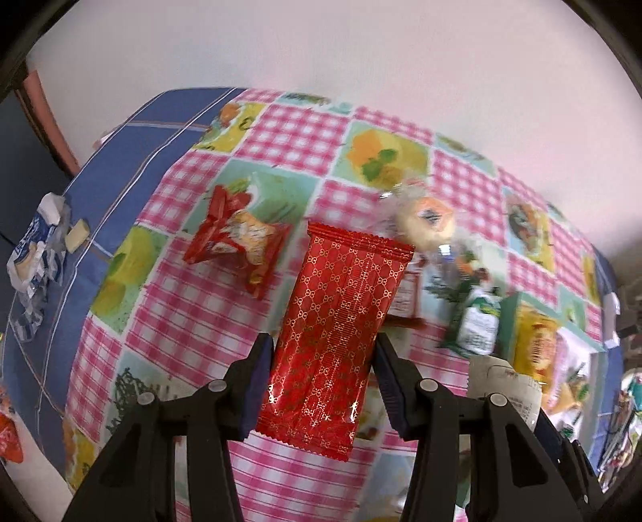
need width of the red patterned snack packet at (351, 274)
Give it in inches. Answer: 1.7
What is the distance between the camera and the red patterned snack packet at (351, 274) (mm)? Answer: 121
